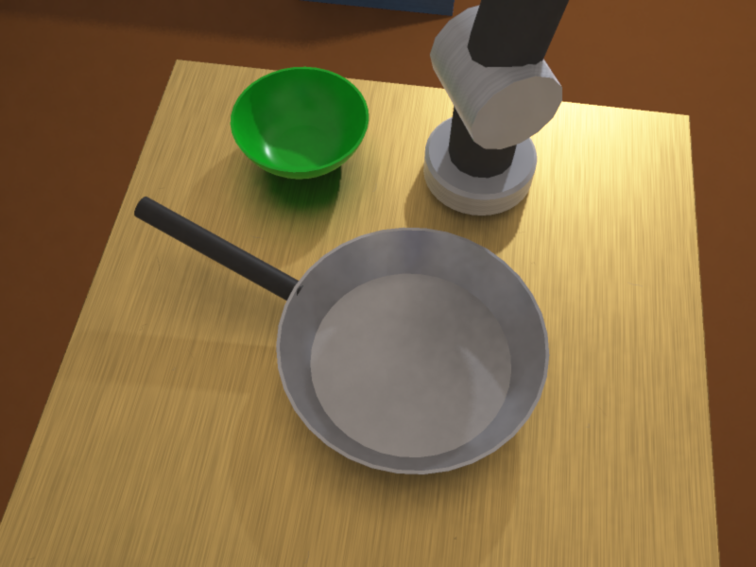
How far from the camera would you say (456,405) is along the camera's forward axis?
0.708 meters

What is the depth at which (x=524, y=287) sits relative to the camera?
0.722m

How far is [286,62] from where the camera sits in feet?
7.098

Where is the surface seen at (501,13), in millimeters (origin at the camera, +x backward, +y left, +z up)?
(-635, -99, 217)

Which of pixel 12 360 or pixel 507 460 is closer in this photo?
pixel 507 460

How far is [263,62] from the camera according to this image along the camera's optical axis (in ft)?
7.097

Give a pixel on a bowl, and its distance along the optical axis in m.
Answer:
[300, 122], 0.874 m

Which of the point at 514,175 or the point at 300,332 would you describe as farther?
the point at 514,175

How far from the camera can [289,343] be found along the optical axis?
2.317 ft

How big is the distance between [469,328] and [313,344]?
5.83 inches

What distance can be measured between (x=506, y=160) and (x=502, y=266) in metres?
0.117

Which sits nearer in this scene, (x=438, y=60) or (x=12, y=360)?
(x=438, y=60)

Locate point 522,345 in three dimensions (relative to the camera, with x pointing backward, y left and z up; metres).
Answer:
(-0.721, -0.132, -0.057)

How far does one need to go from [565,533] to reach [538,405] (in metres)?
0.113

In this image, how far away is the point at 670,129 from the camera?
0.876 m

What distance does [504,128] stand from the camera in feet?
2.334

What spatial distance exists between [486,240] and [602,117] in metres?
0.217

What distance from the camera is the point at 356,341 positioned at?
0.739m
